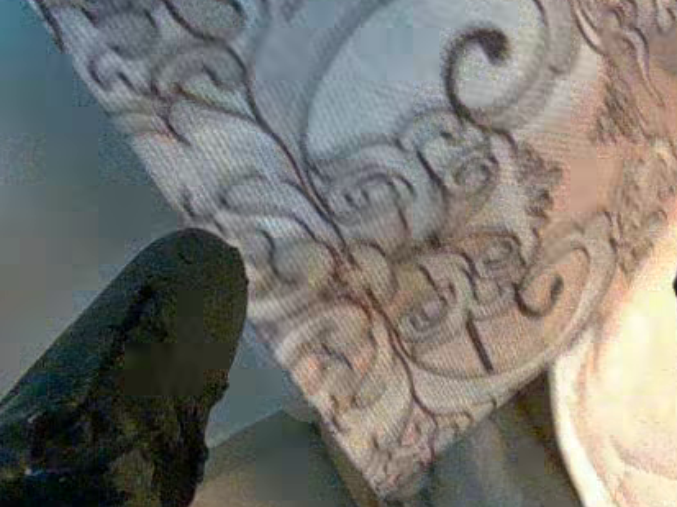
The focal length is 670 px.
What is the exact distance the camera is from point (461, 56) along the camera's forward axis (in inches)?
5.96

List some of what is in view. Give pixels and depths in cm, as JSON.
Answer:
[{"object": "patterned pillow", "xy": [430, 148], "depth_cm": 16.3}]

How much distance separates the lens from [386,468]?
7.82 inches

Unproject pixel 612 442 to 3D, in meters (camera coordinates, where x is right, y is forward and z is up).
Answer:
(0.099, 0.237, -0.068)

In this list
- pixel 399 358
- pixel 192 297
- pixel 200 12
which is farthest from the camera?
pixel 399 358

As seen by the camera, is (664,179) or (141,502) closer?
(141,502)

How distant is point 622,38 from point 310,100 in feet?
0.397

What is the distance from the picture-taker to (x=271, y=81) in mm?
149

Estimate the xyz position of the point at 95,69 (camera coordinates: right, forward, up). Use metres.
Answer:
(-0.048, 0.138, 0.037)

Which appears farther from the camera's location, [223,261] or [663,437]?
[663,437]

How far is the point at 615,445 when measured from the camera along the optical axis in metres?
0.236

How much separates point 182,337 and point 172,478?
16mm

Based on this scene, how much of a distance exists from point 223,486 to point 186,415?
2.270ft

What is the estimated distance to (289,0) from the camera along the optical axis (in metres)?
0.141

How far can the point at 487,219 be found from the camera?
0.180 meters

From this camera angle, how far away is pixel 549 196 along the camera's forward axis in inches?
7.35

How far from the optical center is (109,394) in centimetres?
6.8

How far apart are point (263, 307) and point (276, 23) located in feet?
0.223
